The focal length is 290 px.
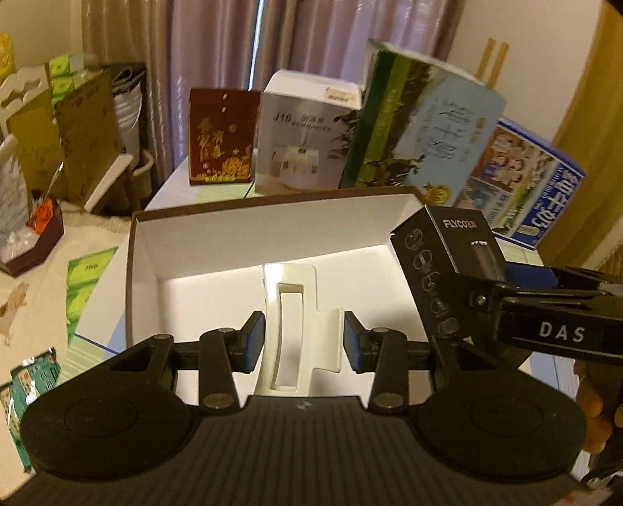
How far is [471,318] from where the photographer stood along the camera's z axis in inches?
5.72

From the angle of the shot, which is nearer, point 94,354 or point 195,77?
point 94,354

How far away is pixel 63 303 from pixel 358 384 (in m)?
0.696

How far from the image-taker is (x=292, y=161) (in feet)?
1.385

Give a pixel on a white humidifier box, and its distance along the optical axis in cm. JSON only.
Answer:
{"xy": [307, 136], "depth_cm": 38.9}

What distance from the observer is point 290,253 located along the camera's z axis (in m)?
0.376

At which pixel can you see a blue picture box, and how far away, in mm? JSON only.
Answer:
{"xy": [534, 187], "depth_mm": 416}

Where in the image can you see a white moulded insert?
[300, 323]

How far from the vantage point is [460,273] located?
14.9 centimetres

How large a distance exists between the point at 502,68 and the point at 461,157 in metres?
0.577

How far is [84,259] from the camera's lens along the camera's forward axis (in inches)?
20.41

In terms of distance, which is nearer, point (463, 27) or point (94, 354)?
point (94, 354)

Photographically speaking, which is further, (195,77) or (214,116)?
(195,77)

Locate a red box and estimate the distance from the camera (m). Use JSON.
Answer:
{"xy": [221, 136], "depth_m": 0.404}

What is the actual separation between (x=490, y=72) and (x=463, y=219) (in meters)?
0.829

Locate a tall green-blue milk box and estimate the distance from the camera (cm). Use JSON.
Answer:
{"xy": [421, 129], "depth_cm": 35.8}

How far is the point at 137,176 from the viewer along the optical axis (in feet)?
4.025

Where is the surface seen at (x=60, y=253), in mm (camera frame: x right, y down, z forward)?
(-699, 19, 613)

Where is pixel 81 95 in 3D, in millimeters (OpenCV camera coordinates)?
(-747, -507, 649)

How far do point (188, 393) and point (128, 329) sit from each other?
11.6 centimetres

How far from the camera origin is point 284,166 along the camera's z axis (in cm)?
43.1

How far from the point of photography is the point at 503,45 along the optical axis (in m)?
0.554
